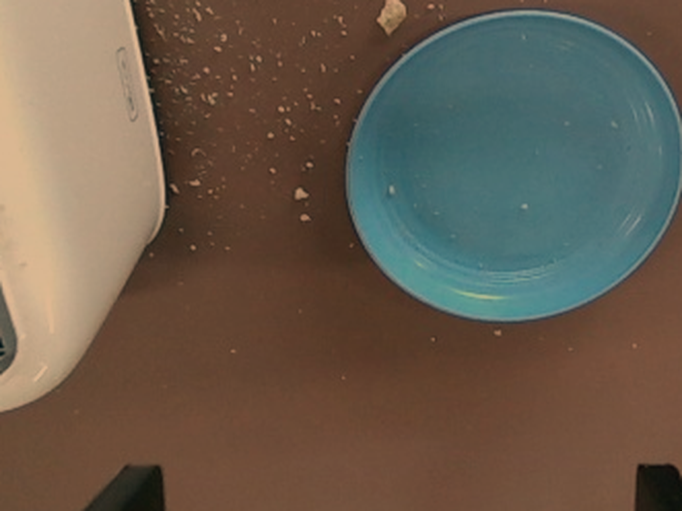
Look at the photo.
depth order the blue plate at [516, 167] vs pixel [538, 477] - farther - pixel [538, 477]
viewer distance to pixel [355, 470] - 602 millimetres
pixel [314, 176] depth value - 482 millimetres
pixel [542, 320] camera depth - 531 millimetres
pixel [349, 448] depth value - 592 millimetres
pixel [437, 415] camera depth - 574 millimetres
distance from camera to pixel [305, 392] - 566 millimetres
